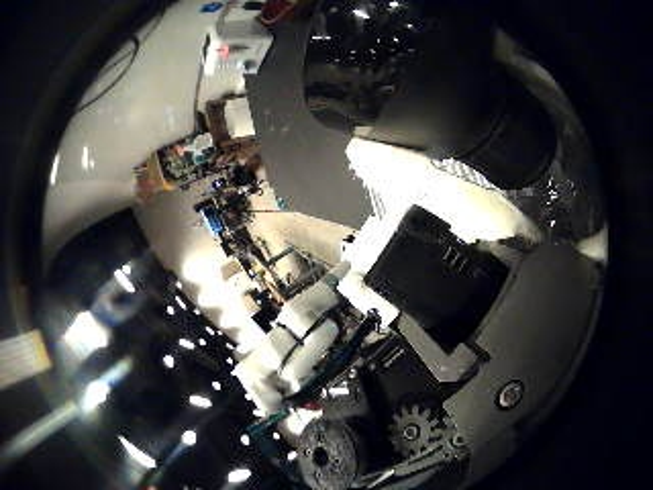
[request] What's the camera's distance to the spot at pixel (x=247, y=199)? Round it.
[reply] 373 cm
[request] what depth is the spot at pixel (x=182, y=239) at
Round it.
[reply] 420 cm
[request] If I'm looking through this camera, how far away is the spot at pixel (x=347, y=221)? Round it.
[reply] 41 cm
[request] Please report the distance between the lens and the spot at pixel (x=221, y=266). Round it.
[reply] 521 cm
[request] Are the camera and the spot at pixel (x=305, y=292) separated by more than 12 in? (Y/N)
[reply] Y
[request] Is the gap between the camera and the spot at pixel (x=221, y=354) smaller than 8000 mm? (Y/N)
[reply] Y
